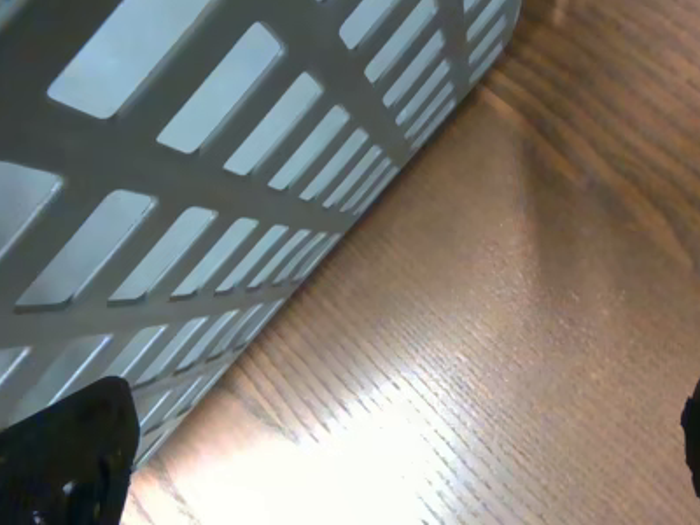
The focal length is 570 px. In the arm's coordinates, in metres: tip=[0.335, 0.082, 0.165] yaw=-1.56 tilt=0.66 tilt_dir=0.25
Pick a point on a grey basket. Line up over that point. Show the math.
Grey basket: at (158, 72)
Where the gripper would land: (469, 351)
Gap right in the picture ≈ -0.030 m
Gap up in the picture ≈ 0.050 m
Picture right, in the arm's axes = (cos(yaw), sin(yaw)) = (cos(-1.56), sin(-1.56)) = (0.011, -1.000)
Picture up, in the arm's axes = (-sin(yaw), cos(yaw)) = (1.000, 0.011)
Move = gap right × picture right + gap up × picture up = -0.030 × (0.011, -1.000) + 0.050 × (1.000, 0.011) = (0.050, 0.031) m
Target = tip + move = (0.335, 0.082) + (0.050, 0.031) = (0.385, 0.113) m
Distance to move = √(0.050² + 0.031²) = 0.059 m
Lined up before moving (within 0.02 m)? 0.059 ≥ 0.02, so no
